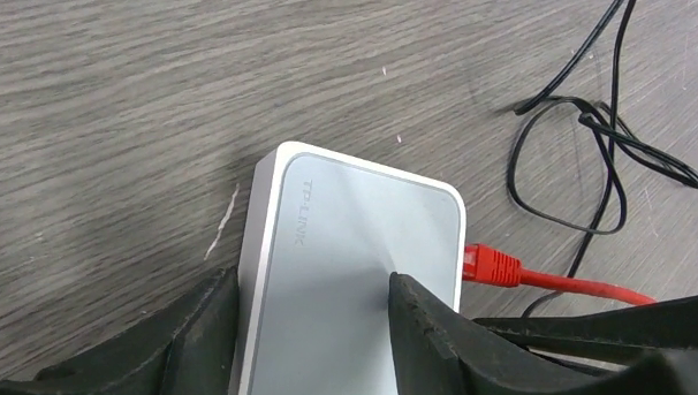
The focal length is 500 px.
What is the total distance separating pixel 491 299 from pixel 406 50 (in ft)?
0.393

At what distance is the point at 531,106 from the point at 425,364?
202 mm

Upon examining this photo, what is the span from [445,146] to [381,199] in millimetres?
77

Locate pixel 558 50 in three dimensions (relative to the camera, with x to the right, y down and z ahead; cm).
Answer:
(11.5, -8.1, 28.5)

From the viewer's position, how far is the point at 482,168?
236 millimetres

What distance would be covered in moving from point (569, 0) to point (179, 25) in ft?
0.781

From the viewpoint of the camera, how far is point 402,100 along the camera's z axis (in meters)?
0.206

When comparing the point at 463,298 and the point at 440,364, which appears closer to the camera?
the point at 440,364

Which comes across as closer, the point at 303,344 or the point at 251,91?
the point at 303,344

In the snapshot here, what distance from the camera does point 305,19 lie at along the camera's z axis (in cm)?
17.8

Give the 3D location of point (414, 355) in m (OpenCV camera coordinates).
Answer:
(0.014, 0.033, 0.103)

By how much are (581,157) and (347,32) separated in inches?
6.90

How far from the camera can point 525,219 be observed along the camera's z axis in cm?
25.7

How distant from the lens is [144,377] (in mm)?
68

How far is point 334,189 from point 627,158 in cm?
26.4

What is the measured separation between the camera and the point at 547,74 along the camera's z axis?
10.90 inches

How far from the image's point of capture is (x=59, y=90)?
0.415ft

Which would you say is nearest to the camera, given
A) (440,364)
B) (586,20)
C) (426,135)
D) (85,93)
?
(440,364)

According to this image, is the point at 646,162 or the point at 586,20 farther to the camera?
the point at 646,162

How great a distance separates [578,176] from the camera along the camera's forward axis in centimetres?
29.3

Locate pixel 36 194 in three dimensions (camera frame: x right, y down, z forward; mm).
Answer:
(-79, -1, 121)

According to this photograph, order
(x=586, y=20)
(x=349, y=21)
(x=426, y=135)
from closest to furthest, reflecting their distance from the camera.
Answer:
1. (x=349, y=21)
2. (x=426, y=135)
3. (x=586, y=20)

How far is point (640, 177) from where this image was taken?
0.345 meters
